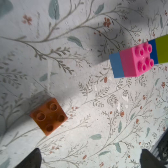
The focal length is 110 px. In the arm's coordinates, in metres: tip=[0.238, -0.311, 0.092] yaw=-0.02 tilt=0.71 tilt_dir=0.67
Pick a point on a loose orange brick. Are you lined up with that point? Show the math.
Loose orange brick: pixel (48, 116)
Where the gripper would land if it went straight down: (65, 129)
Error right in the image ≈ -0.026 m
Error up in the image ≈ 0.024 m
Image right, in the arm's axes = (cos(yaw), sin(yaw)) = (cos(-0.02), sin(-0.02)) = (1.000, -0.020)
Image up, in the arm's axes = (-sin(yaw), cos(yaw)) = (0.020, 1.000)
Move = error right × image right + error up × image up = -0.026 × (1.000, -0.020) + 0.024 × (0.020, 1.000) = (-0.026, 0.025) m
Goal = tip + move = (0.238, -0.311) + (-0.026, 0.025) = (0.212, -0.286) m
Distance to move = √((-0.026)² + 0.025²) = 0.036 m
Lined up (within 0.02 m)? 0.036 ≥ 0.02, so no
